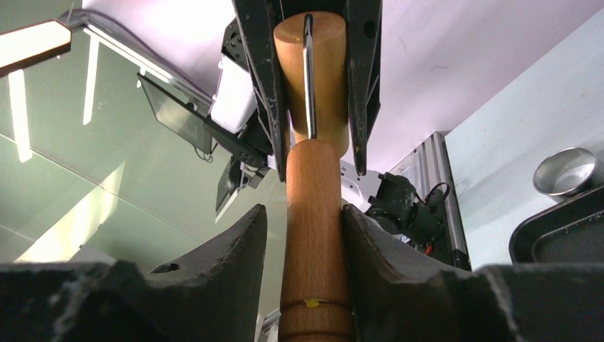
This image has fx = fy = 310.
If the two were slid sideways, each keeping its distance from the camera, until they overlapped in the picture, which of the brown handle near (330, 25) or the wooden roller near (315, 320) would be partly hidden? Return JSON.
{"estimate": "the brown handle"}
If someone viewed this photo upside down, would the brown handle near (330, 25) look lower than the wooden roller near (315, 320) to them? Return JSON.
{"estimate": "yes"}
After flipping this image so left swaps with right, is the black tray near (558, 236) on the right or left? Return JSON.
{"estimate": "left"}
If a level laser beam moves downward across the image from its top, which of the wooden roller near (315, 320) or the brown handle near (330, 25) does it cross first? Return JSON.
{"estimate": "the brown handle"}
